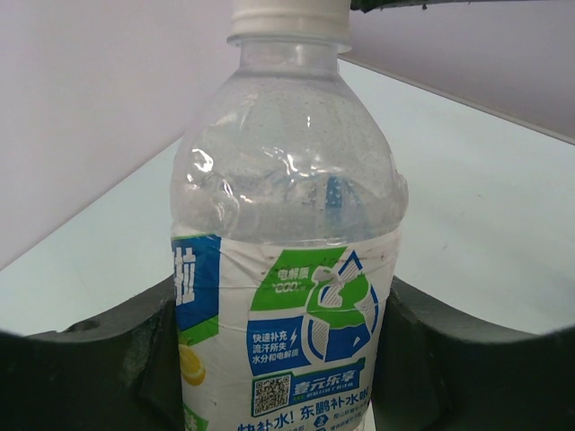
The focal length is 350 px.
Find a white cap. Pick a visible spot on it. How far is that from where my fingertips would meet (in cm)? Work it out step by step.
Where the fingertips would meet: pixel (286, 259), depth ≈ 14.9 cm
White cap: pixel (308, 18), depth ≈ 8.6 cm
Ahead = object depth - fingertip depth = 8.6 - 14.9 = -6.3 cm
Right of the fingertips ≈ 0.6 cm
Down from the fingertips ≈ -6.7 cm
Straight-line distance = √(ahead² + right² + down²) = √((-6.3)² + 0.6² + (-6.7)²) = 9.2 cm
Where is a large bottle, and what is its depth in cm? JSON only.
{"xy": [290, 190], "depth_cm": 8.2}
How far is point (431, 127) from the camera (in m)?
0.609
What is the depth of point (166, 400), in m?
0.090
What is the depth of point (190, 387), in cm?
9.2
